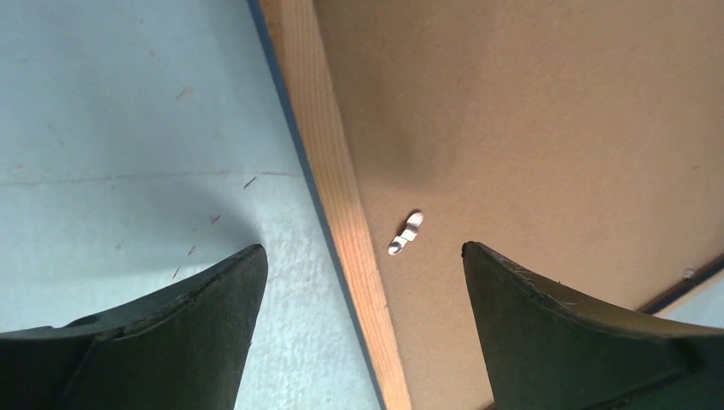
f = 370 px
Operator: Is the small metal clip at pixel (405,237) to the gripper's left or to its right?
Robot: It's right for the small metal clip at pixel (405,237).
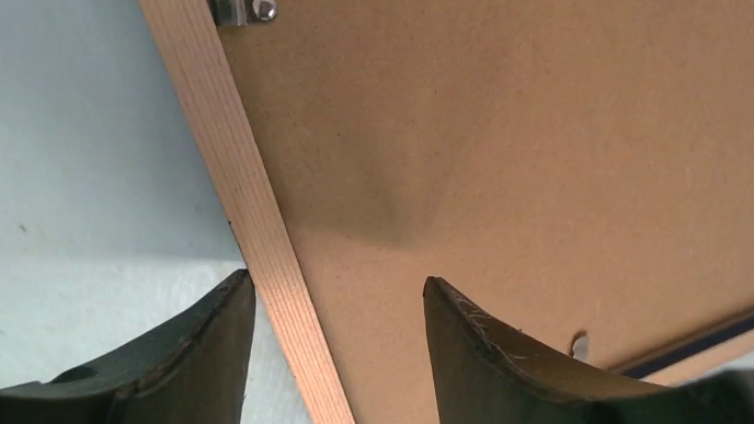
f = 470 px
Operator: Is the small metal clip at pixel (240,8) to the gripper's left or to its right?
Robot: It's left for the small metal clip at pixel (240,8).
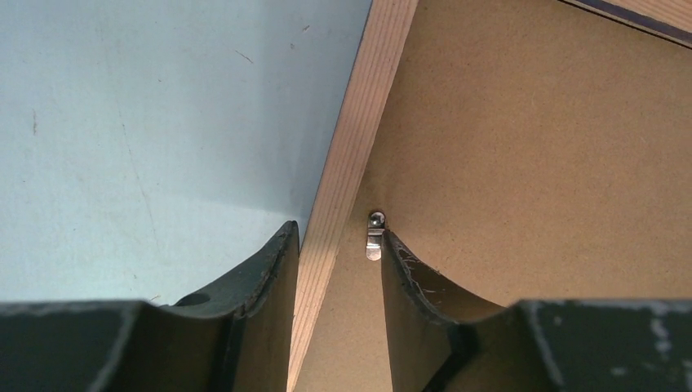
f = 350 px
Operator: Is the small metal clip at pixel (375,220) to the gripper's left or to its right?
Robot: It's right for the small metal clip at pixel (375,220).
